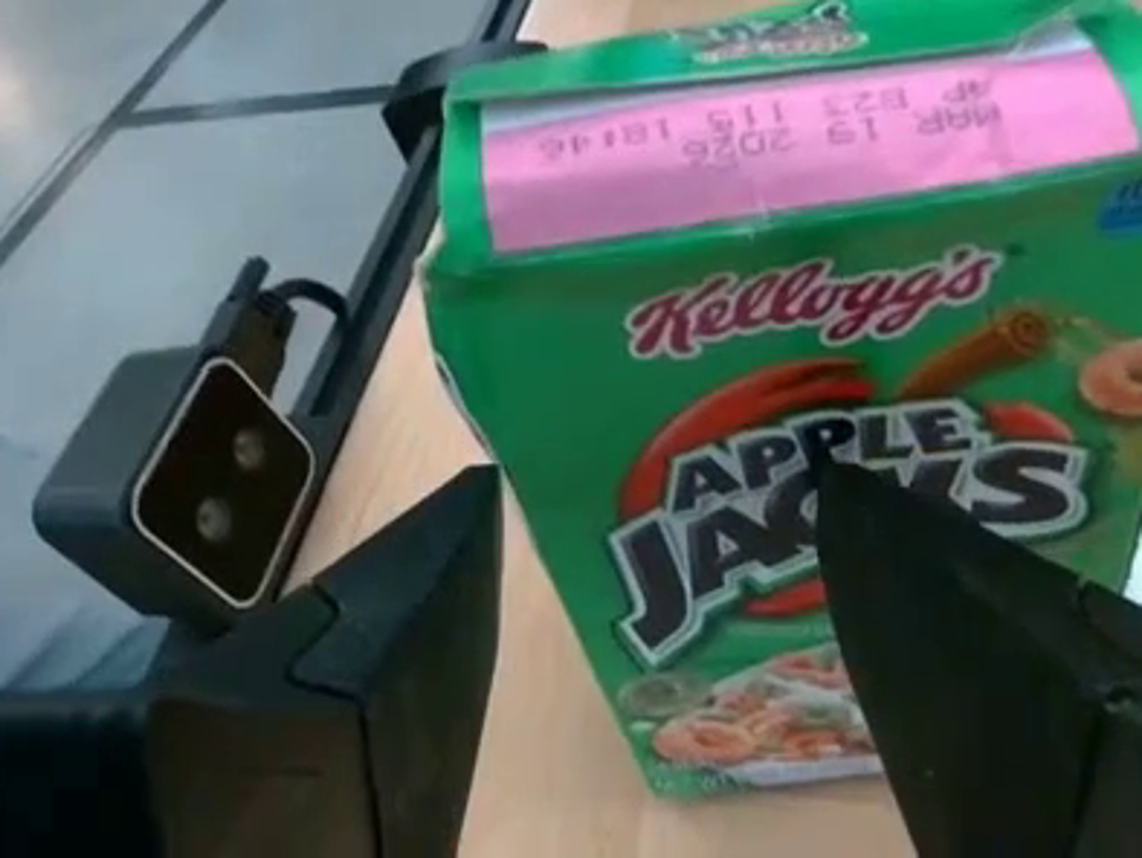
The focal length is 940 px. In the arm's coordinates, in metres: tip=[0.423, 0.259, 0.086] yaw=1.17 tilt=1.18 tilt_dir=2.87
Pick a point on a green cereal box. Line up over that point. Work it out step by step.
Green cereal box: pixel (853, 395)
Spot straight below the gripper: (661, 501)
Error right in the image ≈ 0.023 m
Error up in the image ≈ -0.002 m
Image right, in the arm's axes = (cos(yaw), sin(yaw)) = (cos(1.17), sin(1.17)) = (0.390, 0.921)
Image up, in the arm's axes = (-sin(yaw), cos(yaw)) = (-0.921, 0.390)
Move = error right · image right + error up · image up = 0.023 · (0.390, 0.921) + (-0.002) · (-0.921, 0.390) = (0.011, 0.020) m
Goal = tip + move = (0.423, 0.259) + (0.011, 0.020) = (0.434, 0.279) m
Length of the move = √(0.011² + 0.020²) = 0.023 m
Lined up to begin with (within 0.02 m)? 0.023 ≥ 0.02, so no
